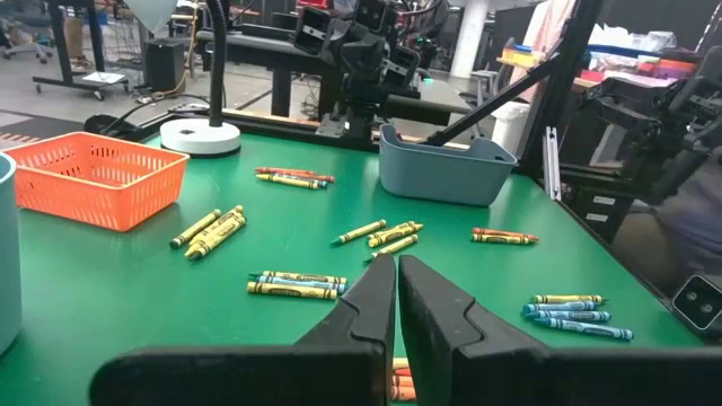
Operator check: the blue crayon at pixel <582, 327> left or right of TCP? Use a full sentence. To reach the blue crayon at pixel <582, 327>, the hand has to go right.
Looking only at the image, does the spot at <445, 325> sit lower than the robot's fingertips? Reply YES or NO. YES.
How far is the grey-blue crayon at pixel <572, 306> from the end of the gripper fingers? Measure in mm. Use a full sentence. The grey-blue crayon at pixel <572, 306> lies roughly 334 mm from the fingertips.
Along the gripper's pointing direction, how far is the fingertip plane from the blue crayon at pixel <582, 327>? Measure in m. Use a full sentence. Along the tool axis, the blue crayon at pixel <582, 327> sits beyond the tool tip by 0.185 m.
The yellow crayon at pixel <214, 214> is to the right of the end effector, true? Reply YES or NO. NO
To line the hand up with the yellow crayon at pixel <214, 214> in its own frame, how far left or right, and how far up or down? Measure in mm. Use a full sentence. The alignment correction needed for the yellow crayon at pixel <214, 214> in the gripper's own frame is 182 mm to the left and 96 mm down.
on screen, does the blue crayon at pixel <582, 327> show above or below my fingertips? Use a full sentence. The blue crayon at pixel <582, 327> appears below the fingertips in the 2D image.
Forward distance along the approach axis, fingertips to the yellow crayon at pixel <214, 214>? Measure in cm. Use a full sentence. Depth-wise, along the approach, the yellow crayon at pixel <214, 214> lies in front of the fingers by 29.1 cm.
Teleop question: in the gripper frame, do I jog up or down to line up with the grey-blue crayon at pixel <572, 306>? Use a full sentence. In the gripper's own frame, the vertical direction toward the grey-blue crayon at pixel <572, 306> is down.
